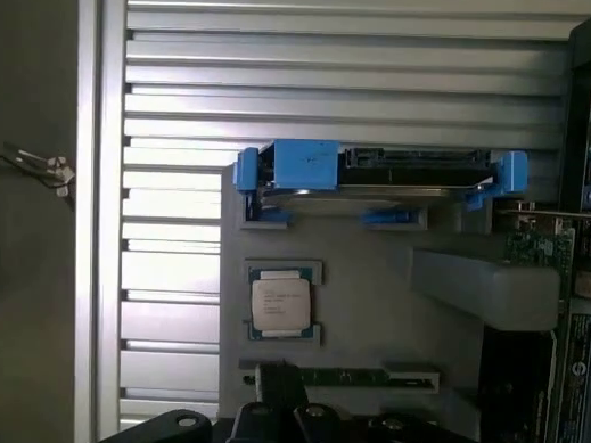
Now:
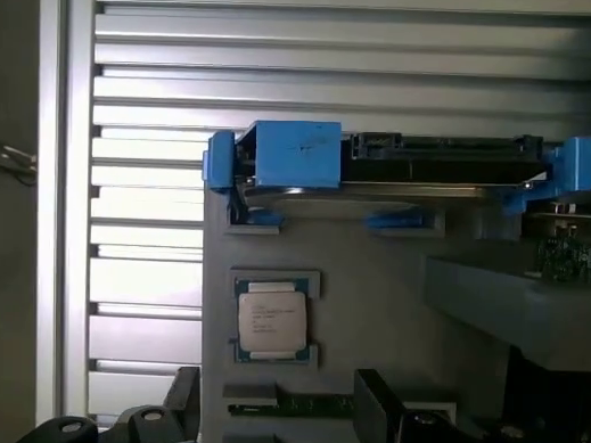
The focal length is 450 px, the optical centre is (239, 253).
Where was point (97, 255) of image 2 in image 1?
[127, 249]
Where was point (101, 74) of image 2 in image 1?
[131, 92]
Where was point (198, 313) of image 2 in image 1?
[215, 298]
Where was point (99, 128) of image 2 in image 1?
[129, 138]
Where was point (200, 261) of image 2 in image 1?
[218, 253]
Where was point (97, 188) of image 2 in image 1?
[127, 190]
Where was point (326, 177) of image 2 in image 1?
[326, 181]
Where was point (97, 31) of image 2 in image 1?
[127, 55]
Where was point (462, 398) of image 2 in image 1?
[445, 370]
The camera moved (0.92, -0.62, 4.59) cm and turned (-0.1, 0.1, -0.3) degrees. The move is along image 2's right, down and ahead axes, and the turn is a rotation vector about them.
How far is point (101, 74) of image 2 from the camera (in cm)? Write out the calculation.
Match in image 1: (131, 92)
Lens distortion: small
Without the rotation = (131, 92) rotated by (0.1, -0.1, 0.3) degrees = (131, 90)
Disparity in x = 131 - 101 = 30 px
Pixels from centre = 131 - 239 = -108 px
Depth = (focal length · move right - pixels from centre · move ahead) / disparity = (450 · 0.92 - (-108) · 4.59) / 30 = (414 - (-495.72)) / 30 = 909.72 / 30 = 30.3 cm
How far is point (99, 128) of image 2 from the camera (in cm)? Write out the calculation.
Match in image 1: (129, 138)
Lens distortion: small
Without the rotation = (129, 138) rotated by (0.1, -0.1, 0.3) degrees = (129, 137)
Disparity in x = 129 - 99 = 30 px
Pixels from centre = 129 - 239 = -110 px
Depth = (focal length · move right - pixels from centre · move ahead) / disparity = (450 · 0.92 - (-110) · 4.59) / 30 = (414 - (-504.9)) / 30 = 918.9 / 30 = 30.6 cm
